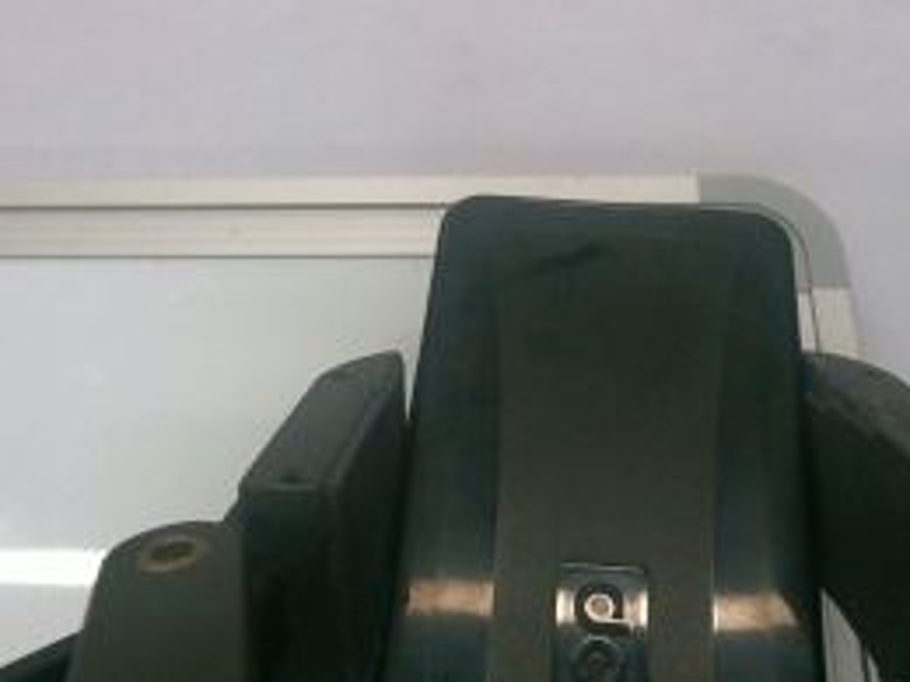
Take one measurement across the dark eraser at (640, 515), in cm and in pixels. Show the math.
Real span ≈ 4.4 cm
Endpoints: (407, 515), (799, 515)
Apparent span = 799 - 407 = 392 px
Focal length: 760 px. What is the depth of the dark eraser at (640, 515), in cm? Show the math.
Distance = focal length × real span / apparent span = 760 × 4.4 / 392 = 8.5 cm
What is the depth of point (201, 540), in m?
0.070
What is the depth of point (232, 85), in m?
0.175
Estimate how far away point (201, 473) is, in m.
0.128
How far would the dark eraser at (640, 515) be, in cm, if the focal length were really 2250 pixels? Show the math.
Distance = focal length × real span / apparent span = 2250 × 4.4 / 392 = 25.3 cm
